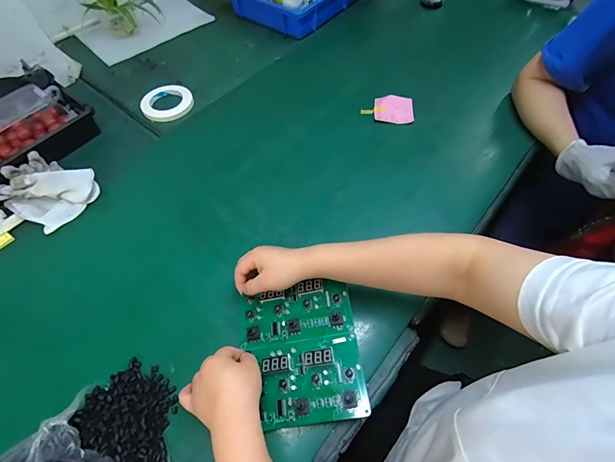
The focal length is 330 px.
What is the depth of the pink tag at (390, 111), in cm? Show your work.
Endpoints: (360, 111), (414, 119)
Actual size: about 12.1 cm
Size in the image = sqrt((414 - 360)^2 + (119 - 111)^2) = 55 px
Distance from the camera = focal length * actual size / size in the image = 330 * 12.1 / 55 = 72.6 cm
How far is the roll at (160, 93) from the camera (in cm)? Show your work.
Endpoints: (140, 103), (193, 103)
Actual size: about 12.6 cm
Size in the image = 193 - 140 = 53 px
Distance from the camera = focal length * actual size / size in the image = 330 * 12.6 / 53 = 78.5 cm
